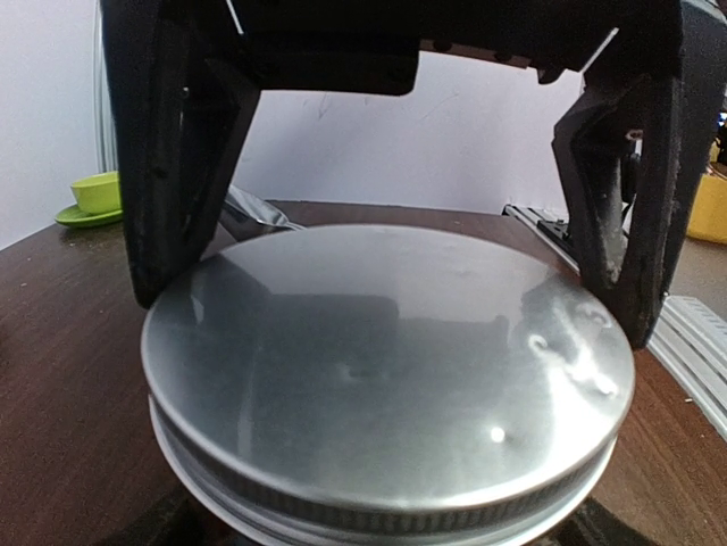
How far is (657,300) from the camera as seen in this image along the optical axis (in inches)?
2.43

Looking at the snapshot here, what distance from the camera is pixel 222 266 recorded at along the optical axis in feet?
0.231

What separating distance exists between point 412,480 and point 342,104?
0.604 meters

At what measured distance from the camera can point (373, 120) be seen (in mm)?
561

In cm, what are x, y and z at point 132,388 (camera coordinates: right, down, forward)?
(-12.8, 5.5, 17.0)

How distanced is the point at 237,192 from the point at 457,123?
1.217ft

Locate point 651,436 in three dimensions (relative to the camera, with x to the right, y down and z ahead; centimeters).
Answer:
(14.5, 7.9, 15.2)

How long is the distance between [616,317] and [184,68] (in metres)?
0.104

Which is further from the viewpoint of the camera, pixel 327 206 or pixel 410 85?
pixel 327 206

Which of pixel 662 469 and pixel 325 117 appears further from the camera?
pixel 325 117

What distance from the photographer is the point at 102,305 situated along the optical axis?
0.244 meters

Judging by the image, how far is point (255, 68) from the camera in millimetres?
99

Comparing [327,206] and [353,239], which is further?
[327,206]

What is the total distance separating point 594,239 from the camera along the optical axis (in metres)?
0.085

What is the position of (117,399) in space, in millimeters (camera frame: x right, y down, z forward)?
(-131, 59, 160)

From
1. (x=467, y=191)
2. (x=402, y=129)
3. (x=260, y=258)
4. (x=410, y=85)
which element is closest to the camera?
(x=260, y=258)

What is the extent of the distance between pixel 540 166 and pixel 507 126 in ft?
0.290

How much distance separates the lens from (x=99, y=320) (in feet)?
0.738

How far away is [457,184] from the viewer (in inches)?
23.54

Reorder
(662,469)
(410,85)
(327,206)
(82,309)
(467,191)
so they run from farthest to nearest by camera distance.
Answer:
(467,191), (327,206), (82,309), (662,469), (410,85)

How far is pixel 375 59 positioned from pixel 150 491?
0.170 meters

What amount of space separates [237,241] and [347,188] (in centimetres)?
27.4

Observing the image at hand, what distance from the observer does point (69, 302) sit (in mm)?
243
